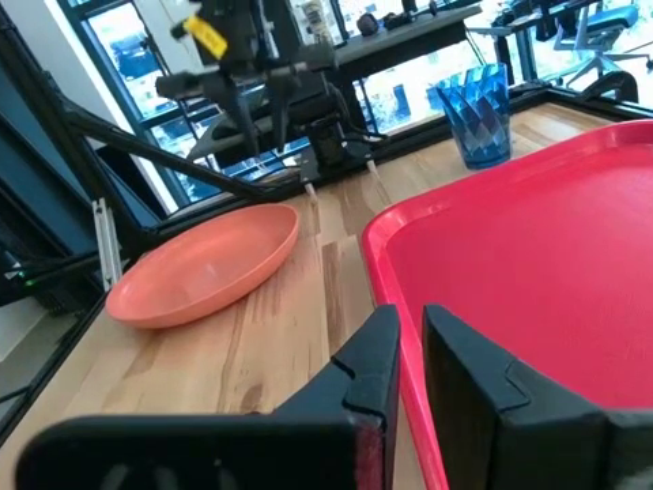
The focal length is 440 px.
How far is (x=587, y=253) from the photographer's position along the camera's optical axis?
1.096ft

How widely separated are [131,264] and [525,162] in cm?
62.1

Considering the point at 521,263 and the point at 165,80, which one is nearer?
the point at 521,263

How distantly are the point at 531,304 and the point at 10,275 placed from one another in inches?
32.85

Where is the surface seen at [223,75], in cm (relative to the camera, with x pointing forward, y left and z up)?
(44.8, 10.0, 16.7)

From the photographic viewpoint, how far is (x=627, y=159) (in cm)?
43.7

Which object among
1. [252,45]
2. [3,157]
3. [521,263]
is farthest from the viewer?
[3,157]

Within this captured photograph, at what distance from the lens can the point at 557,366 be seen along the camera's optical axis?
25.9 cm

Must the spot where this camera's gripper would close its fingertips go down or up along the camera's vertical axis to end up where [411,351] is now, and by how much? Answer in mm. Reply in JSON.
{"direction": "down", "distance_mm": 57}

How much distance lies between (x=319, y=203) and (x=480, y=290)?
0.370 m

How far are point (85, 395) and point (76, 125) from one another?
0.411 meters

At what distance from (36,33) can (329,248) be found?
134.89 inches

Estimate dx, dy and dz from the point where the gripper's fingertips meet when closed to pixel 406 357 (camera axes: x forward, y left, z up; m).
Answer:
(0.192, -0.033, -0.058)

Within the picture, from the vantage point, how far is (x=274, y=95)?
461 mm

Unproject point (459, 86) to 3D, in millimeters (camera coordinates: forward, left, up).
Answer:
(545, -168, 200)

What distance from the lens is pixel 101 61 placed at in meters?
3.335

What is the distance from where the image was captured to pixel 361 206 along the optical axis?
23.94 inches

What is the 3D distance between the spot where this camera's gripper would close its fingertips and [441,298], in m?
0.267

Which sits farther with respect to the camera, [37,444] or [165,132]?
[165,132]

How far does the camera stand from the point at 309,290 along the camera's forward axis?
46.5 cm

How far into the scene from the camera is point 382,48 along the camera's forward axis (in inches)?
42.97

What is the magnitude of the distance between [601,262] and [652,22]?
3.843 m

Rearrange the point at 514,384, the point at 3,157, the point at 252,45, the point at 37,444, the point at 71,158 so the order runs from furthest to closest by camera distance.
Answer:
1. the point at 3,157
2. the point at 71,158
3. the point at 252,45
4. the point at 514,384
5. the point at 37,444

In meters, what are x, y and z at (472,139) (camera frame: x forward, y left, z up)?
(0.555, -0.190, 0.136)

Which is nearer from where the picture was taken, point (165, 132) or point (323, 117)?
point (323, 117)

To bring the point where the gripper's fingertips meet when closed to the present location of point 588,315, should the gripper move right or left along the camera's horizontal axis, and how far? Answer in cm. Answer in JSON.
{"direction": "right", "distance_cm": 15.6}

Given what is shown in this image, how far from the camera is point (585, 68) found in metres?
3.200
